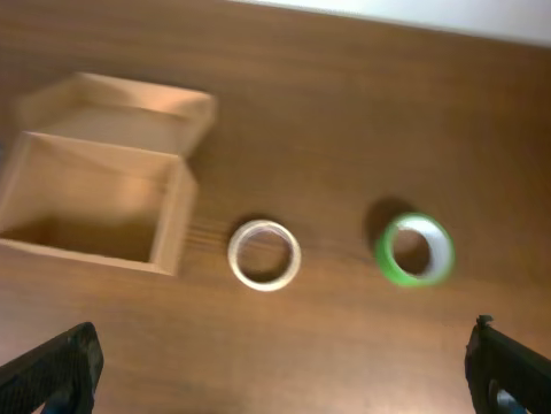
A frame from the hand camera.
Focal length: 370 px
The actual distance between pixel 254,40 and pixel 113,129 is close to 282 mm.
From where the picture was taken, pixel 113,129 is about 483 mm away.
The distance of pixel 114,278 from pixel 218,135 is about 251 mm.
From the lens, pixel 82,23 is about 615 mm away.
